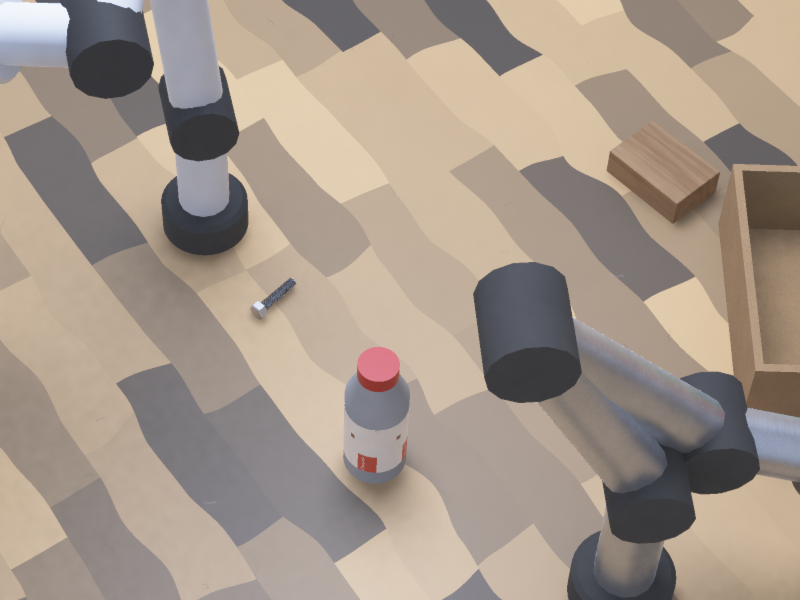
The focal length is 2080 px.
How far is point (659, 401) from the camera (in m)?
1.307
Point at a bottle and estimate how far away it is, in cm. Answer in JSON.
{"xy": [376, 417], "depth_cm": 147.6}
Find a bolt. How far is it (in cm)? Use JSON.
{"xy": [271, 299], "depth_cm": 163.2}
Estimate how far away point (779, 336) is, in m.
1.635
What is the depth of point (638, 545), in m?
1.397
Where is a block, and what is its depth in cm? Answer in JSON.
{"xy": [663, 171], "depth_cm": 170.3}
